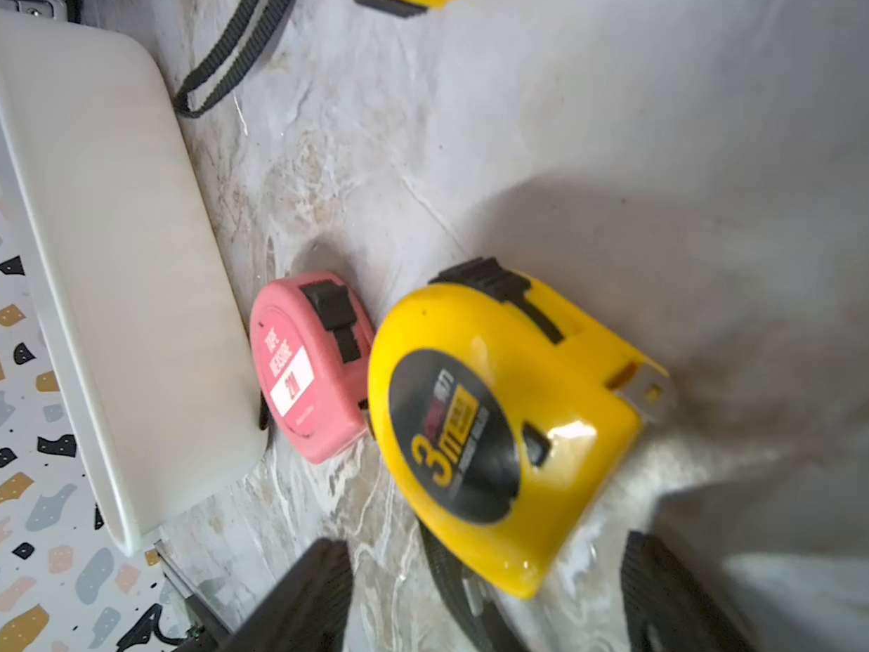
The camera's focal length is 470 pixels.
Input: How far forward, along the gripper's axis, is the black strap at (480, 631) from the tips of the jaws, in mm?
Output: 15 millimetres
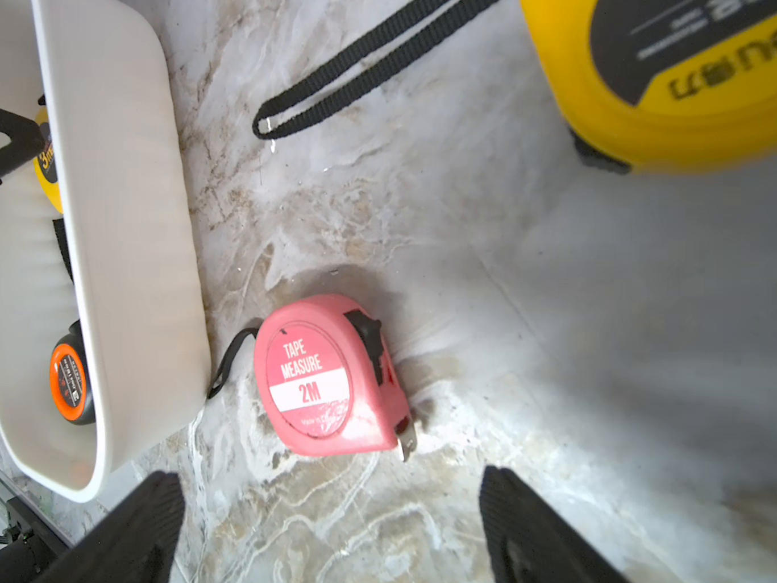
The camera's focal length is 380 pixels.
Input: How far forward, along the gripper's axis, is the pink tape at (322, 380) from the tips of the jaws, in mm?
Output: 49 millimetres
